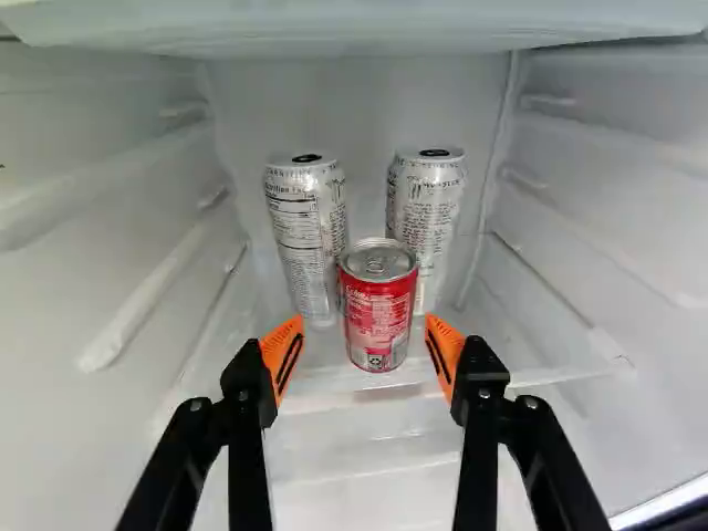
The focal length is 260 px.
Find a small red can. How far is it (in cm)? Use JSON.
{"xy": [379, 268], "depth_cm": 17.9}
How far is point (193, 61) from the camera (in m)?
0.27
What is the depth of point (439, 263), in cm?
23.9
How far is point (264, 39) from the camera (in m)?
0.14
